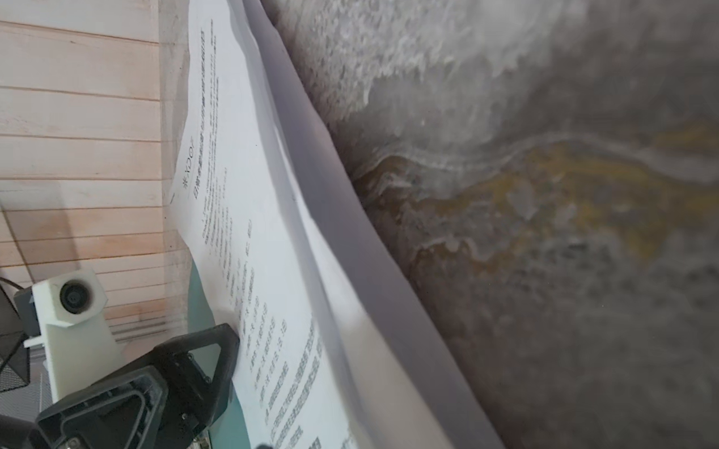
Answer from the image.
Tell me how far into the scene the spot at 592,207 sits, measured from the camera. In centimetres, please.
5.4 centimetres.

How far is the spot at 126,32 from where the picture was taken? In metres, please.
0.437 metres.

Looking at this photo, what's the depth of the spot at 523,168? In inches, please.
2.5 inches.

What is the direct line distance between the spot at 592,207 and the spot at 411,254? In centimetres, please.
3.9 centimetres.

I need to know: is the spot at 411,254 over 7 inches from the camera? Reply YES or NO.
NO.

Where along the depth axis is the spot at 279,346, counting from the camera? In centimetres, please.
15.8 centimetres.

